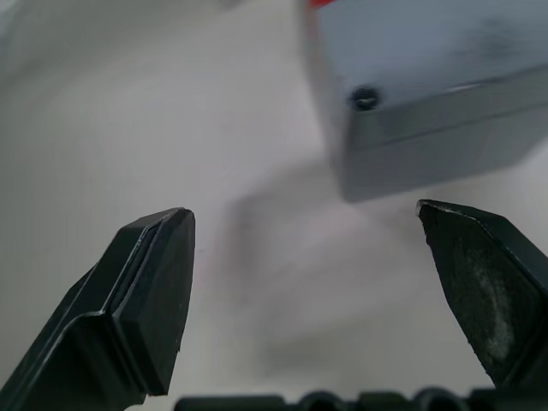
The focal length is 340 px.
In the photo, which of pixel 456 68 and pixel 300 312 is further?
pixel 300 312

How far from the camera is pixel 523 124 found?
91mm

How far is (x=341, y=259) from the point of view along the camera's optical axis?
11.0 centimetres

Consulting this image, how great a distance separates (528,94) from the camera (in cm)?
8.0

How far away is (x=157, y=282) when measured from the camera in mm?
67

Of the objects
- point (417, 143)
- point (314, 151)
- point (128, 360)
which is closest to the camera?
point (128, 360)

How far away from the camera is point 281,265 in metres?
0.113

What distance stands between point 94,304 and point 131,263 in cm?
1.0

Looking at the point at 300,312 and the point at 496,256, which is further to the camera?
the point at 300,312

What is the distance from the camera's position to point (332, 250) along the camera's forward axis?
11.2 centimetres

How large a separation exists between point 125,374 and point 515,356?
0.074m

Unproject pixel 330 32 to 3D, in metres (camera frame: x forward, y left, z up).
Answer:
(0.090, -0.015, 0.045)

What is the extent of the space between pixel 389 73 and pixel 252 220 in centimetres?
6.5

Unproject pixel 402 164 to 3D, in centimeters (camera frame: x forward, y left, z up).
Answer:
(10.3, -3.9, 1.2)

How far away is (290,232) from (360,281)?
0.028m

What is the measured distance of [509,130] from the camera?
92mm

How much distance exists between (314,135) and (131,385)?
0.101m

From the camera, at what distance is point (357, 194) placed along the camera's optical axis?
11.9 centimetres

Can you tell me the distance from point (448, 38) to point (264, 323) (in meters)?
0.092

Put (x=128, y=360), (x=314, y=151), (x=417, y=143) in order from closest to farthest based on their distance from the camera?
(x=128, y=360), (x=417, y=143), (x=314, y=151)

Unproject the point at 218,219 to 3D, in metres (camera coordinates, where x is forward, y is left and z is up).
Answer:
(0.122, 0.021, -0.006)

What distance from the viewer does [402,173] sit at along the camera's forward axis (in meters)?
0.108

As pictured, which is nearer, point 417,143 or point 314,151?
point 417,143
